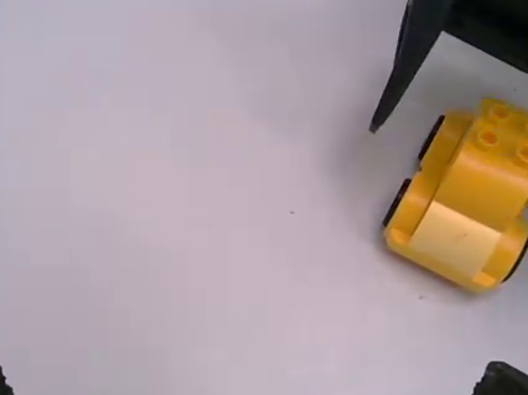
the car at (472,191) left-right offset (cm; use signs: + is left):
-9.9
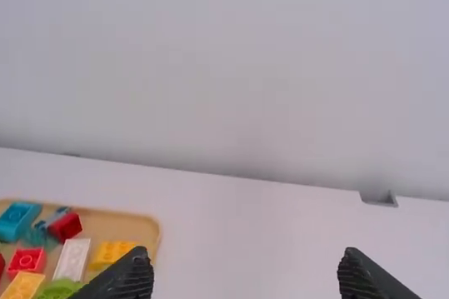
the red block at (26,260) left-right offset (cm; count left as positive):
26.8
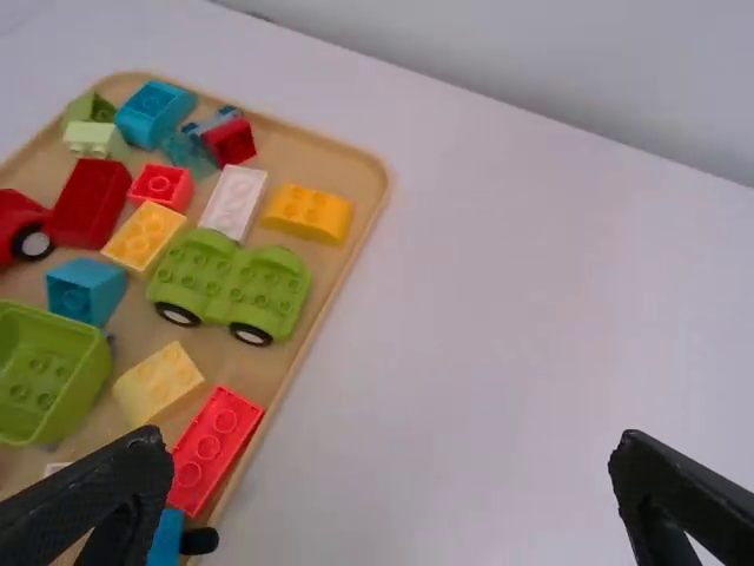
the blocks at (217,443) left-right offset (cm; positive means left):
9.6
